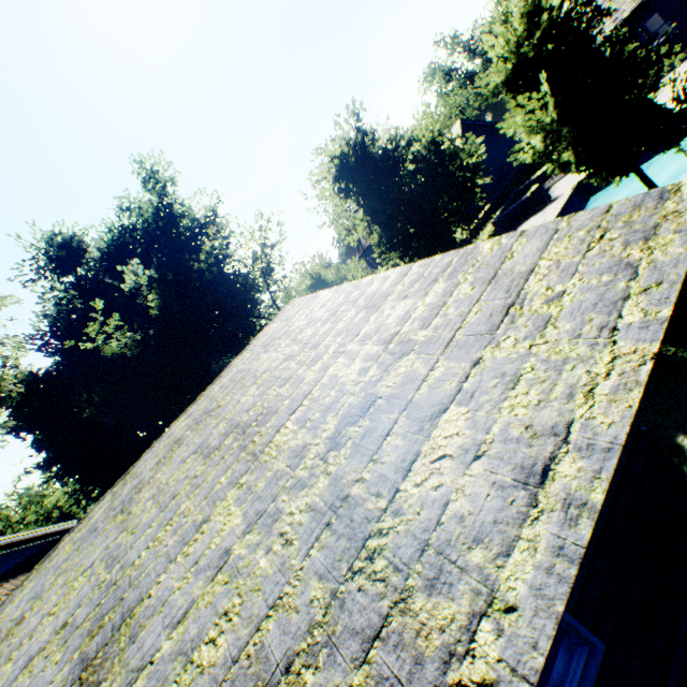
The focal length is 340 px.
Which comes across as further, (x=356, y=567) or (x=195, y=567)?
(x=195, y=567)

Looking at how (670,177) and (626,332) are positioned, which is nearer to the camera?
(626,332)

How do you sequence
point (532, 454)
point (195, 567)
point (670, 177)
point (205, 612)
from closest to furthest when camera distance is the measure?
1. point (532, 454)
2. point (205, 612)
3. point (195, 567)
4. point (670, 177)

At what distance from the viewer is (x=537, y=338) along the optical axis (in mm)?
2326

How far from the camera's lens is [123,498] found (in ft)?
19.1

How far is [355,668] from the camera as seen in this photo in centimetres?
157

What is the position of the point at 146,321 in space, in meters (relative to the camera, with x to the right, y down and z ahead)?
(-22.78, -2.54, 39.72)

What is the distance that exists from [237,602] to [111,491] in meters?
5.93

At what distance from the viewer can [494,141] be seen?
3412 cm

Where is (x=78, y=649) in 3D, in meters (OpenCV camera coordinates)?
(-2.50, 2.89, 3.24)

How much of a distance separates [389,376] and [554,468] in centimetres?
169

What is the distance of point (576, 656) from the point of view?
3199mm

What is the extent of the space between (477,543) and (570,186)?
20999 millimetres

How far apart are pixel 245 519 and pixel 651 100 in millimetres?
10224

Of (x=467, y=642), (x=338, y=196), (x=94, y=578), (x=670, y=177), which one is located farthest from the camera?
(x=670, y=177)

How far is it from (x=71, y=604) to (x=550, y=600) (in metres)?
5.34

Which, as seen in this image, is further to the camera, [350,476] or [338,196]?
[338,196]

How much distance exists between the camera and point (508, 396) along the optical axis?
2129 mm

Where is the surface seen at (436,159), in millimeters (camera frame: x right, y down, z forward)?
(3020, -5987, 11172)

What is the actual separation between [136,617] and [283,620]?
1.93m

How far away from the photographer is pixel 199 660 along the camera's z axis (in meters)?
2.20

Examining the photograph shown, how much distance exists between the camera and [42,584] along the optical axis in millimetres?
5336

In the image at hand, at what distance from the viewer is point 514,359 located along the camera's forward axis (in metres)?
2.32
